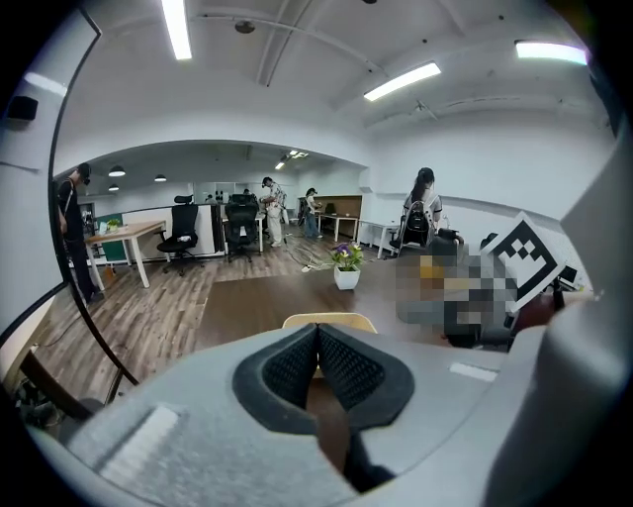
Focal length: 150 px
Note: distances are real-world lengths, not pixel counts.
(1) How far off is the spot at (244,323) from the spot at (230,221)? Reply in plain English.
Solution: The distance from the spot at (230,221) to the spot at (244,323) is 226.0 cm.
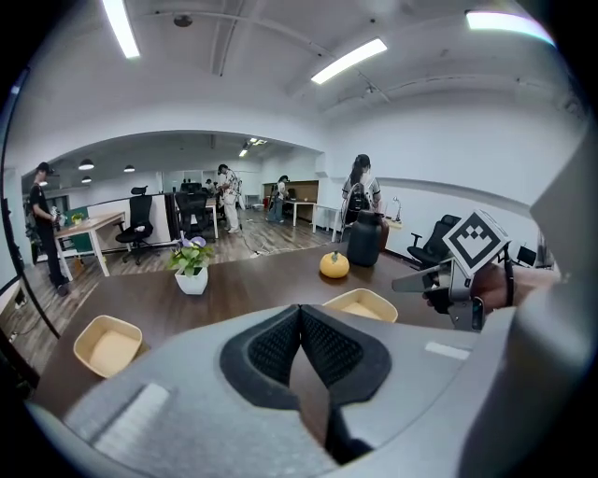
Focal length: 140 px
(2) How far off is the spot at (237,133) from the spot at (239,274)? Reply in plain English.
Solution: The distance from the spot at (239,274) to the spot at (237,133) is 295.1 cm.
